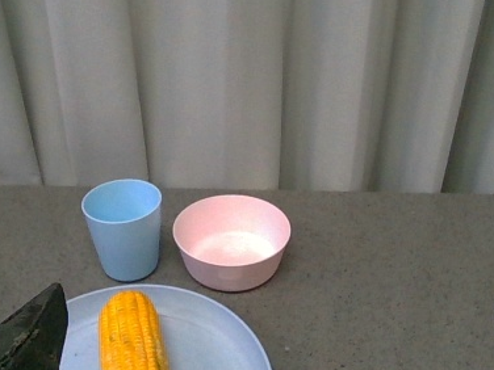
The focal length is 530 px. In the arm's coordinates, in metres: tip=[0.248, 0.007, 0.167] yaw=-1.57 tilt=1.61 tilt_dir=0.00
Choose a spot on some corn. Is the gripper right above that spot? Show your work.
Corn: pixel (132, 356)
Spot straight below the gripper: below the picture
Gap right in the picture ≈ -0.086 m
Gap up in the picture ≈ 0.204 m
Picture right, in the arm's axes = (cos(yaw), sin(yaw)) = (cos(-1.57), sin(-1.57)) = (0.001, -1.000)
Picture up, in the arm's axes = (-sin(yaw), cos(yaw)) = (1.000, 0.001)
Move = gap right · picture right + gap up · picture up = -0.086 · (0.001, -1.000) + 0.204 · (1.000, 0.001) = (0.204, 0.086) m
Target = tip + move = (0.248, 0.007) + (0.204, 0.086) = (0.452, 0.093) m
Distance to move = √(0.204² + 0.086²) = 0.221 m
Lined up (within 0.02 m)? 0.221 ≥ 0.02, so no
